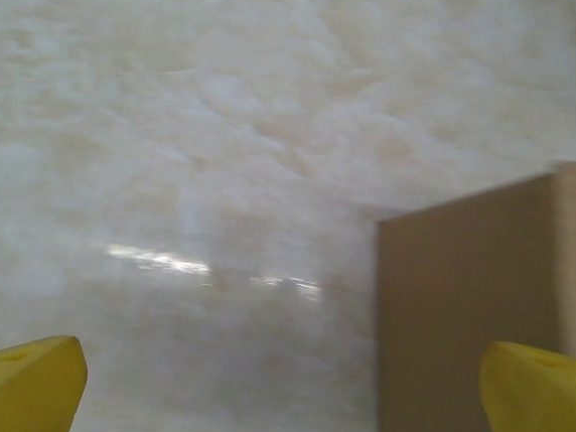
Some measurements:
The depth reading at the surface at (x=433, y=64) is 30.3 centimetres.
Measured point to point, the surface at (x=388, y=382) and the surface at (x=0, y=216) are 26.6 centimetres apart.
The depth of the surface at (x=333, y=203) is 27.8 centimetres.
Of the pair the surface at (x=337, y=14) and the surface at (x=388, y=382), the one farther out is the surface at (x=337, y=14).
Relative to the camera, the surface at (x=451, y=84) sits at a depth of 30.3 centimetres.
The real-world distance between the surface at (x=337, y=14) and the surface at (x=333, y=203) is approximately 14.5 centimetres.
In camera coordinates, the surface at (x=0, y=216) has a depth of 24.6 centimetres.
